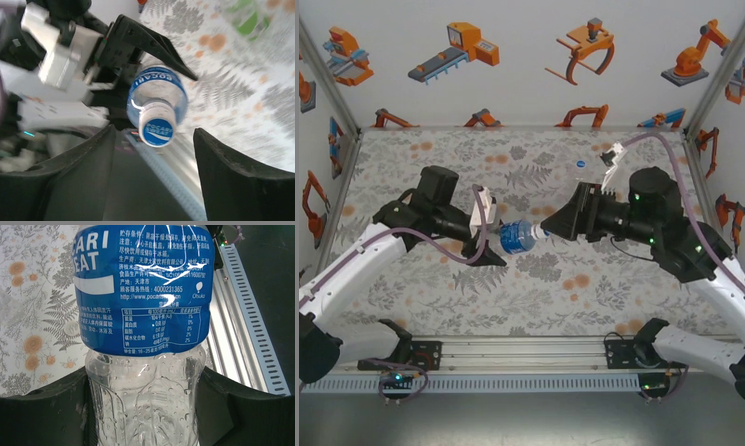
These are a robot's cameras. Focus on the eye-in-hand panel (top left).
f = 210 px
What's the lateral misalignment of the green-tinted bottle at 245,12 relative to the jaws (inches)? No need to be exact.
Right by 6 inches
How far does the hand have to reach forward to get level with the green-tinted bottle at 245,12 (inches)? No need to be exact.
Roughly 11 inches
